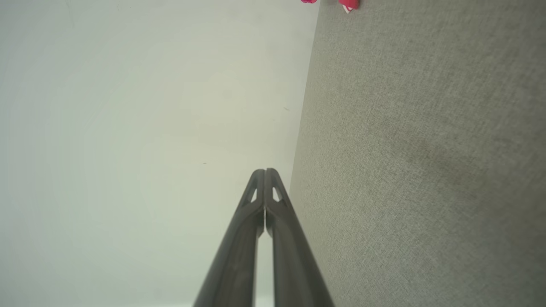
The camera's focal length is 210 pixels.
(1) In this picture, how far from the camera is the spot at pixel <489, 283>? No need to be exact.
Solution: The spot at pixel <489, 283> has a depth from the camera of 4 inches.
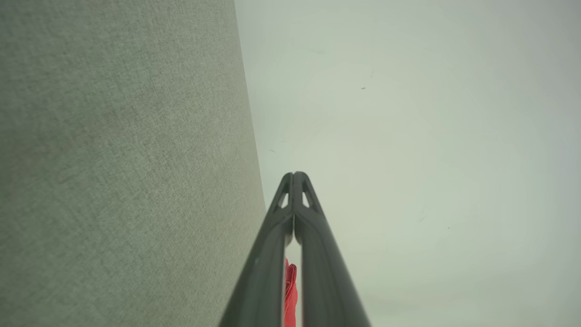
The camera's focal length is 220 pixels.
(2) In this picture, how far from the camera is the spot at pixel <358, 51>? No need to be exact.
Solution: The spot at pixel <358, 51> has a depth from the camera of 16 inches.
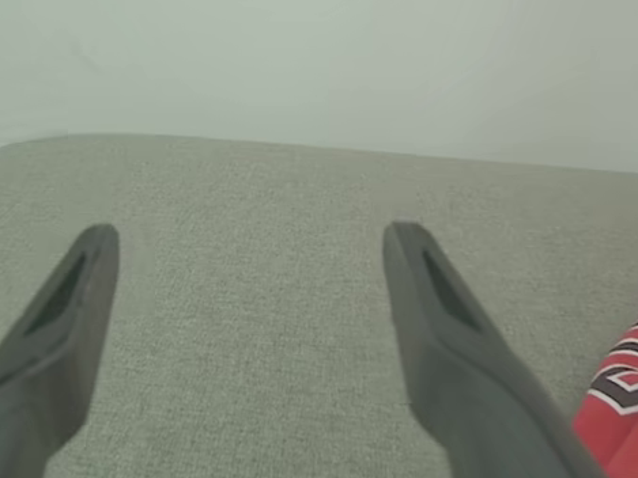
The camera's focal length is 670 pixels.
(3) In this picture, how far from the camera is the spot at pixel <230, 315>? No need to be exact.
Solution: The spot at pixel <230, 315> has a depth from the camera of 13 inches.
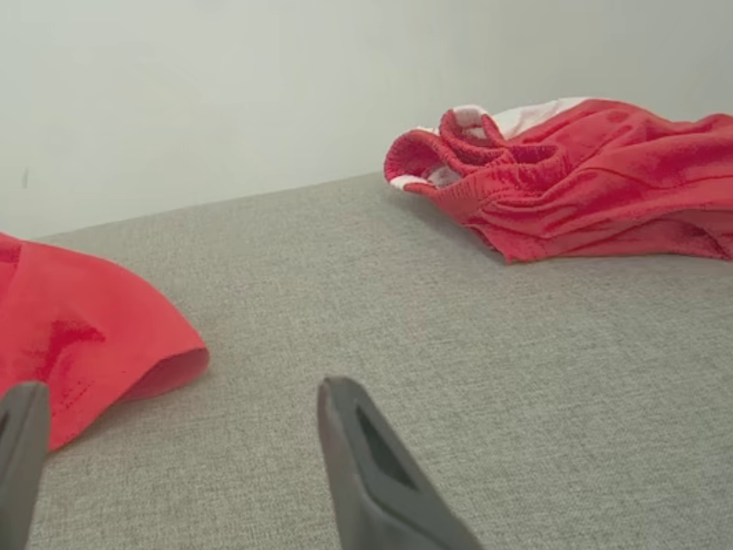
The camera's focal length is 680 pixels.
(4) In this picture, how far from the camera is the spot at pixel <678, 129>? No need to be exact.
Solution: The spot at pixel <678, 129> has a depth from the camera of 15 inches.
